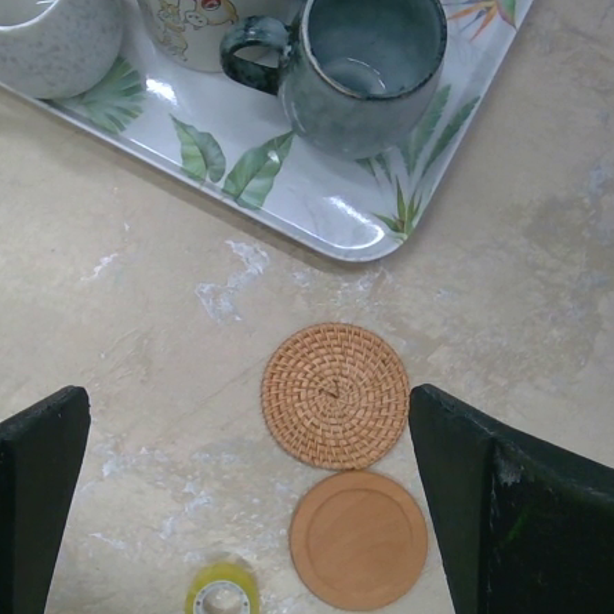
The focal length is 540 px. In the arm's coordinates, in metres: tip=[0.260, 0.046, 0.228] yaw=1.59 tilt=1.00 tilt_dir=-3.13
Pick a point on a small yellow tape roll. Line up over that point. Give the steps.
Small yellow tape roll: pixel (225, 578)
Going straight down, the gripper lands at: (249, 393)
Gap right in the image ≈ -0.016 m
Gap up in the image ≈ -0.119 m
Image right, in the arm's axes = (cos(yaw), sin(yaw)) = (cos(1.59), sin(1.59)) = (-0.019, 1.000)
Image up, in the arm's axes = (-sin(yaw), cos(yaw)) = (-1.000, -0.019)
Move = gap right × image right + gap up × image up = -0.016 × (-0.019, 1.000) + (-0.119) × (-1.000, -0.019) = (0.119, -0.014) m
Target = tip + move = (0.260, 0.046) + (0.119, -0.014) = (0.379, 0.032) m
Length of the move = √(0.119² + (-0.014)²) = 0.120 m
Lined up already (within 0.02 m)? 0.120 ≥ 0.02, so no
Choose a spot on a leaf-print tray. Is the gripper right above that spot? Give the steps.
Leaf-print tray: pixel (204, 129)
Going straight down, the gripper lands at: (249, 393)
Gap right in the image ≈ -0.029 m
Gap up in the image ≈ 0.183 m
Image right, in the arm's axes = (cos(yaw), sin(yaw)) = (cos(1.59), sin(1.59)) = (-0.019, 1.000)
Image up, in the arm's axes = (-sin(yaw), cos(yaw)) = (-1.000, -0.019)
Move = gap right × image right + gap up × image up = -0.029 × (-0.019, 1.000) + 0.183 × (-1.000, -0.019) = (-0.182, -0.032) m
Target = tip + move = (0.260, 0.046) + (-0.182, -0.032) = (0.078, 0.014) m
Length of the move = √((-0.182)² + (-0.032)²) = 0.185 m
Lined up (within 0.02 m)? 0.185 ≥ 0.02, so no
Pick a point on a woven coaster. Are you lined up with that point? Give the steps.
Woven coaster: pixel (335, 384)
Going straight down, the gripper lands at: (249, 393)
Gap right in the image ≈ 0.058 m
Gap up in the image ≈ 0.006 m
Image right, in the arm's axes = (cos(yaw), sin(yaw)) = (cos(1.59), sin(1.59)) = (-0.019, 1.000)
Image up, in the arm's axes = (-sin(yaw), cos(yaw)) = (-1.000, -0.019)
Move = gap right × image right + gap up × image up = 0.058 × (-0.019, 1.000) + 0.006 × (-1.000, -0.019) = (-0.007, 0.058) m
Target = tip + move = (0.260, 0.046) + (-0.007, 0.058) = (0.253, 0.104) m
Length of the move = √((-0.007)² + 0.058²) = 0.058 m
Lined up (within 0.02 m)? 0.058 ≥ 0.02, so no
